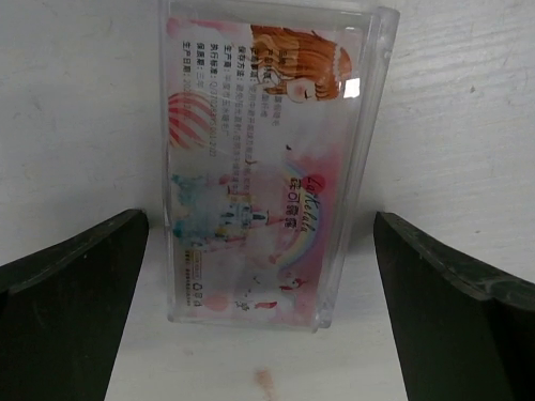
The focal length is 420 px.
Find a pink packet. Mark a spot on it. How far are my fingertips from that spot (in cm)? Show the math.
Where the fingertips would meet: pixel (258, 220), depth ≈ 14.9 cm
Pink packet: pixel (260, 158), depth ≈ 12.4 cm
Ahead = object depth − fingertip depth = 12.4 − 14.9 = -2.5 cm
Right of the fingertips ≈ 0.2 cm
Down from the fingertips ≈ -2.1 cm
Total distance = √(ahead² + right² + down²) = √((-2.5)² + 0.2² + (-2.1)²) = 3.3 cm
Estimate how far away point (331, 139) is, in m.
0.12
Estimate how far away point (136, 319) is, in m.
0.18
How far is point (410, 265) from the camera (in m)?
0.11
